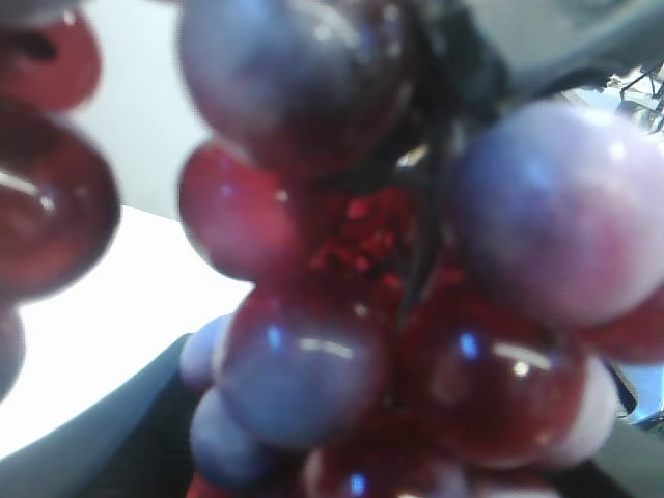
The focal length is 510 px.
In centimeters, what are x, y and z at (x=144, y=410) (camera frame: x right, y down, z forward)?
(-3.1, 2.9, 8.5)

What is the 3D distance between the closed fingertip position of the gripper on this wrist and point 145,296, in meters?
0.476

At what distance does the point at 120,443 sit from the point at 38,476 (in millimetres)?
12

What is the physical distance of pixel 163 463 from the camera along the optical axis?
0.091 meters

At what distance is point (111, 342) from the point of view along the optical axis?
48.4 cm

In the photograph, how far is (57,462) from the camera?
6.9cm

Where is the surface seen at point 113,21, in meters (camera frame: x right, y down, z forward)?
(-0.277, -0.266, 0.651)

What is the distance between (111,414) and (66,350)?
0.439m

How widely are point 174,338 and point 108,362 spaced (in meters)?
0.065

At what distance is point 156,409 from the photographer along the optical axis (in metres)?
0.087

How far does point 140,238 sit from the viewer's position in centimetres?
62.9

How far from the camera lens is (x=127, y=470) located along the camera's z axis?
0.248 ft

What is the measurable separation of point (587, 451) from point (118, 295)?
1.765 feet

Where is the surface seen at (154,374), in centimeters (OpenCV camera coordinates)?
(-3.3, 2.7, 9.6)

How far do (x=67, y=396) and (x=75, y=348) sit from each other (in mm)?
55

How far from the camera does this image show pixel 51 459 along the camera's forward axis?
0.070 metres

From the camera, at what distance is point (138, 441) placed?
0.262ft

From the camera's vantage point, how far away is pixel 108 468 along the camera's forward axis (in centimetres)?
6.9

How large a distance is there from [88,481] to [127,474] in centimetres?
1.2
